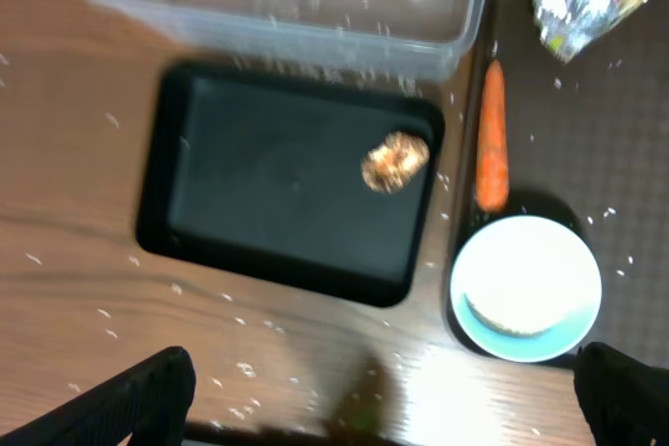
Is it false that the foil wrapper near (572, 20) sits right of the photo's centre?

no

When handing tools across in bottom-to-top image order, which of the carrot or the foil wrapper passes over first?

the carrot

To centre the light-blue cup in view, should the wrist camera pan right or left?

right

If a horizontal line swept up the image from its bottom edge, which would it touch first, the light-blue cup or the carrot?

the light-blue cup

